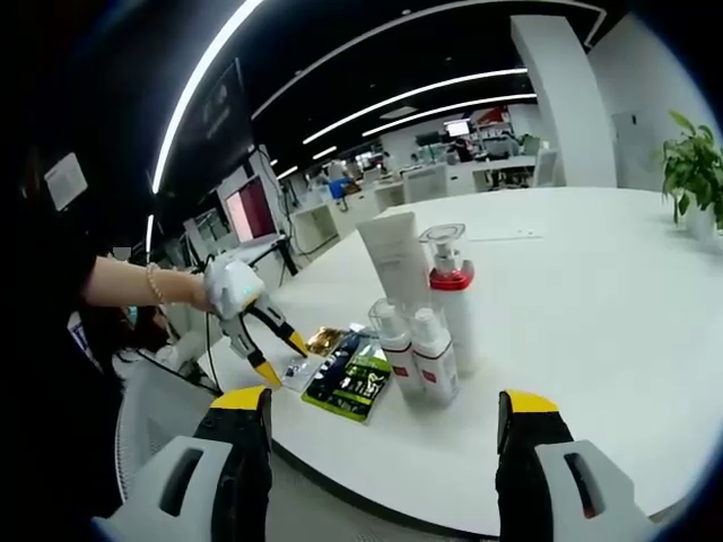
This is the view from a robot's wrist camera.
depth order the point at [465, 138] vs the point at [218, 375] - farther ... point at [465, 138]
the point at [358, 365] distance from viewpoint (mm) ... 315
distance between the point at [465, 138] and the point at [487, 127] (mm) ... 784
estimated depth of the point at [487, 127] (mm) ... 4039
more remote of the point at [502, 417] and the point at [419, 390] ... point at [419, 390]
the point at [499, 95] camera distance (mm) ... 3536
